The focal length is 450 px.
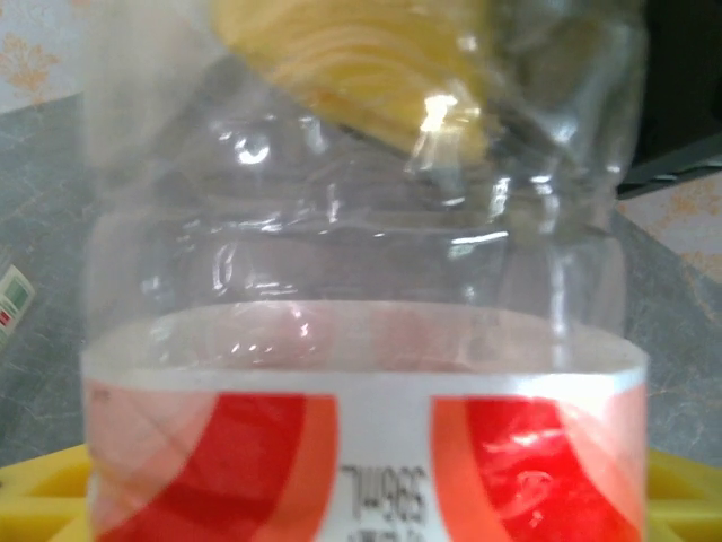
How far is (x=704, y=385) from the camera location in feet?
1.29

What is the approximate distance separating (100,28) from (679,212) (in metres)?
0.65

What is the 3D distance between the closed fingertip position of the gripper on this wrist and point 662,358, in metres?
0.42

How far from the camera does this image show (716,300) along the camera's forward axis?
463 millimetres

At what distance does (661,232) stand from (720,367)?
17.6 cm

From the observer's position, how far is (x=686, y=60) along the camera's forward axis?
0.07 m

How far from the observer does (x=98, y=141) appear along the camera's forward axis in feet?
1.36

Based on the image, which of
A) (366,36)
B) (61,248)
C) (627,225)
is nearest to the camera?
(366,36)

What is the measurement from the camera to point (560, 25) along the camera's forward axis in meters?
0.09

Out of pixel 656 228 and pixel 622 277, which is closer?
pixel 622 277

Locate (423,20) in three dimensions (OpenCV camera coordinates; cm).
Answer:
(1.4, -5.0, 8.8)

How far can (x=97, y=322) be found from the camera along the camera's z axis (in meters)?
0.31

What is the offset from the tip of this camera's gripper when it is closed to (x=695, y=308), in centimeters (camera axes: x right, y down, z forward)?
(34.7, 0.3, 35.6)

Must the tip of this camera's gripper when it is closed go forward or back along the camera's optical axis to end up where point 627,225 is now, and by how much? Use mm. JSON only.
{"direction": "forward", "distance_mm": 418}

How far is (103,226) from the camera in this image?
0.36 metres

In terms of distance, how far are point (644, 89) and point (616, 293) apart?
404 millimetres

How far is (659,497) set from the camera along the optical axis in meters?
0.07

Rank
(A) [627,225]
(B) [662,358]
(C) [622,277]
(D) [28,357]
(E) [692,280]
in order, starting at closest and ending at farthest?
(D) [28,357], (B) [662,358], (C) [622,277], (E) [692,280], (A) [627,225]

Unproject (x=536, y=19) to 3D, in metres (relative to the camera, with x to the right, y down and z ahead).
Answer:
(0.036, -0.050, 0.088)

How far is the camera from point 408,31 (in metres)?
0.09

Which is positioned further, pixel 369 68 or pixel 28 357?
pixel 28 357

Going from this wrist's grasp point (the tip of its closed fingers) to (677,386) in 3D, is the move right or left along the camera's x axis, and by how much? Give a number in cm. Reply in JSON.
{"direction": "right", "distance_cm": 28.3}

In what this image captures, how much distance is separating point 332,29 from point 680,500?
98mm

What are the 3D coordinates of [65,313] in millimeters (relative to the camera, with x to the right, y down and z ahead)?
(-209, 30, 317)

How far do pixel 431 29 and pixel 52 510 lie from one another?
10.2 centimetres

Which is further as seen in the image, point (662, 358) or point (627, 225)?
point (627, 225)
